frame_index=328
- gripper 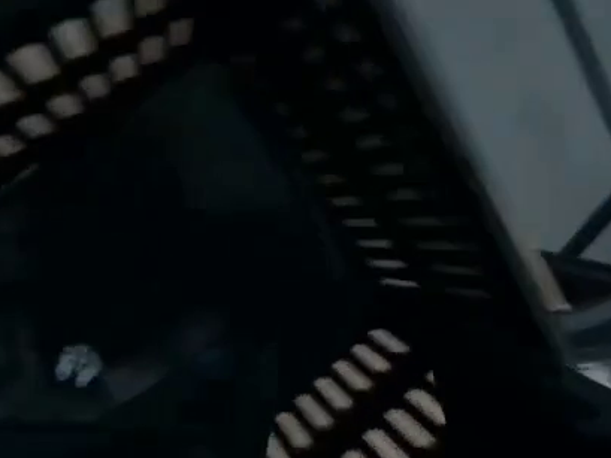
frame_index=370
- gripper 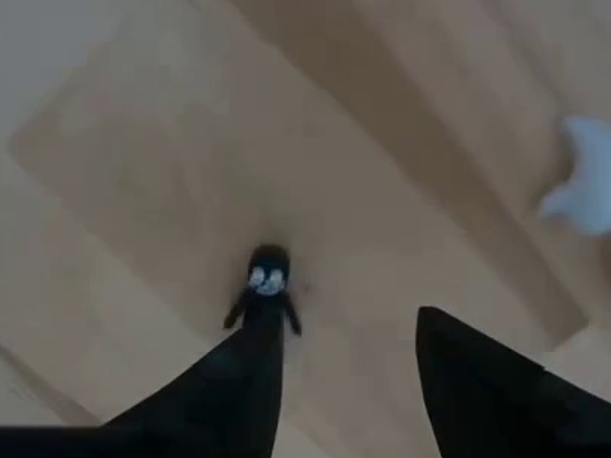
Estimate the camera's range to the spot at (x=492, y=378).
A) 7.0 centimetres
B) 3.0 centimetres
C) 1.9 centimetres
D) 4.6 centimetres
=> A)
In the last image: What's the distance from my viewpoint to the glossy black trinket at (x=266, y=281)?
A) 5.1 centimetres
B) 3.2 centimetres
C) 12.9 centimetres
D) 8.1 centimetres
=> C)
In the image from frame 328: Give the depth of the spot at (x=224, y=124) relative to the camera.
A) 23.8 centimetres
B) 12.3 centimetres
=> B)
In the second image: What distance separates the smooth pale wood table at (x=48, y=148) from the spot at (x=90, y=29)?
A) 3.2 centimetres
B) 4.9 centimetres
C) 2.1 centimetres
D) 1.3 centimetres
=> A)
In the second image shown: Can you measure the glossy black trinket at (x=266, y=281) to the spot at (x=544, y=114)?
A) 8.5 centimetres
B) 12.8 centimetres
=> A)
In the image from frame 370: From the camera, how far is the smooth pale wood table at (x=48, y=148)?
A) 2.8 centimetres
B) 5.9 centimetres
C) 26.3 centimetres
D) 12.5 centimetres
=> D)
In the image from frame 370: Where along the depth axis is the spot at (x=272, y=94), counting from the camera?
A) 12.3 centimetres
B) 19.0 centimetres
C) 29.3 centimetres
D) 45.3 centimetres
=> A)
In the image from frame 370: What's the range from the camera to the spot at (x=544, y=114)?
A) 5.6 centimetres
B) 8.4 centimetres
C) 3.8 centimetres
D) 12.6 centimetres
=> D)
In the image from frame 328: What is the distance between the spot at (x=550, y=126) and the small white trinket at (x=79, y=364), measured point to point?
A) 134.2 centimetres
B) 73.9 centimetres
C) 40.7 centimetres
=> A)
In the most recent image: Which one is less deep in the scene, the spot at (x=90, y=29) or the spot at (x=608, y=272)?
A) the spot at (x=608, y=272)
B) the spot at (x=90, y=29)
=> B)
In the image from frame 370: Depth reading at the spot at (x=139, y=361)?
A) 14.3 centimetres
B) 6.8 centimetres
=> A)
